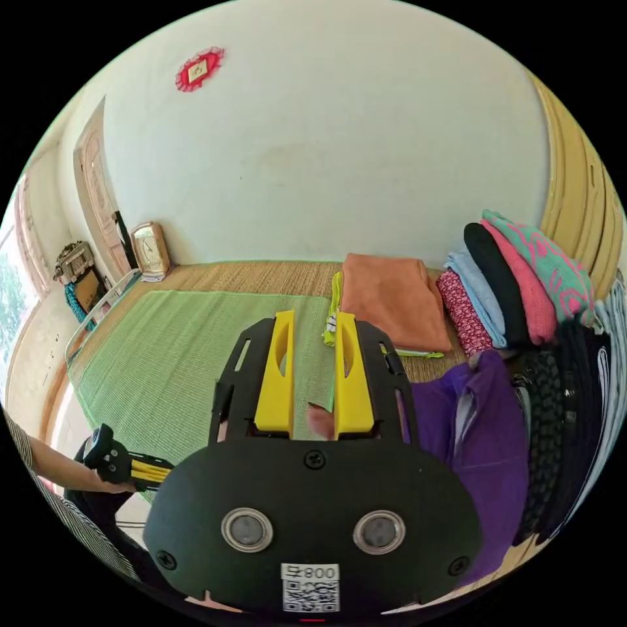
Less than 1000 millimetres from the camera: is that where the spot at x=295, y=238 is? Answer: Yes
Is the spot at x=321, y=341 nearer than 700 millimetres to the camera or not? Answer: Yes
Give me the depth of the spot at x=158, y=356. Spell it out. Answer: Five hundred sixty-two millimetres
